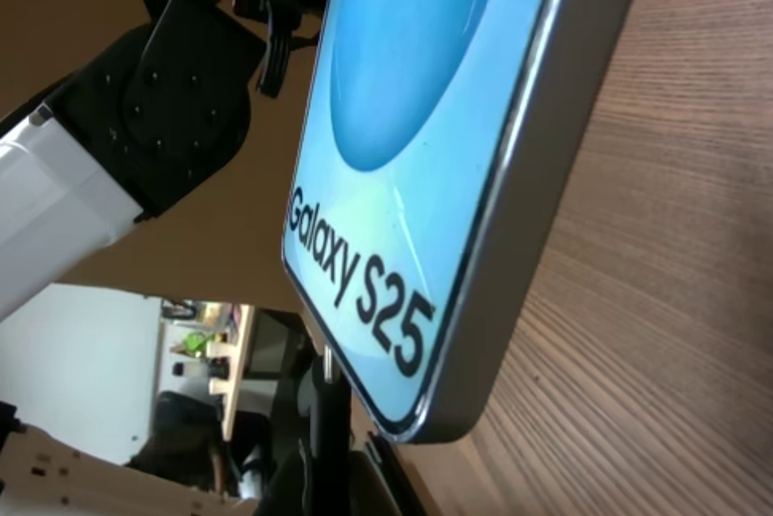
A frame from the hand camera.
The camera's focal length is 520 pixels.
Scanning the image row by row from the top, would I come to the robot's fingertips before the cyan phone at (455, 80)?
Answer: No.
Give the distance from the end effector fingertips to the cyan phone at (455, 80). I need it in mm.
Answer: 71 mm.
